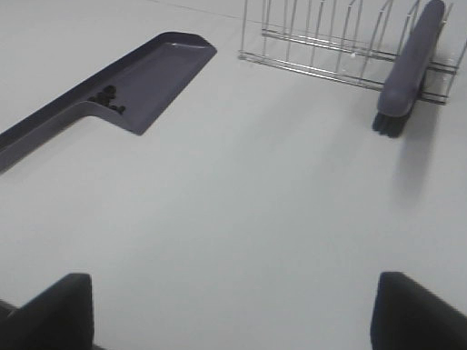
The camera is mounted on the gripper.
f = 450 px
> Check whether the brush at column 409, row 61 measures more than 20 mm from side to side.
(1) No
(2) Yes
2
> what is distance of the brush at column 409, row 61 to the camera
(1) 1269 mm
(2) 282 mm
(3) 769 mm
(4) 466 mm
4
